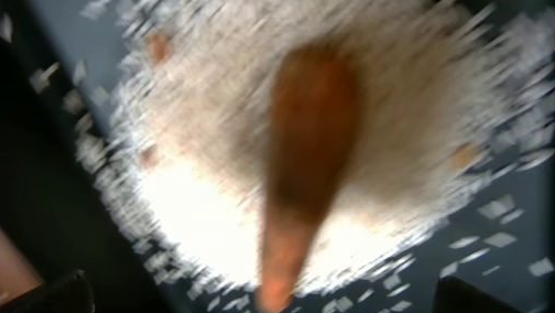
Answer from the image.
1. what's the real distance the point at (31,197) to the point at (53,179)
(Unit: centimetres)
1.1 cm.
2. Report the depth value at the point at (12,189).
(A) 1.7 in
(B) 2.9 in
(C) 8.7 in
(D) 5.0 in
D
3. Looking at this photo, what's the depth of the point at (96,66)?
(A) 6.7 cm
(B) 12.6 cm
B
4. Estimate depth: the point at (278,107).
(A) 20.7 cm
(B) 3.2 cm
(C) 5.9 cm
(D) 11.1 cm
D
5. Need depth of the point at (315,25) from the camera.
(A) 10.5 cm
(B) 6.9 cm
A
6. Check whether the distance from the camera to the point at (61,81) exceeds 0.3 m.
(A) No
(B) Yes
A
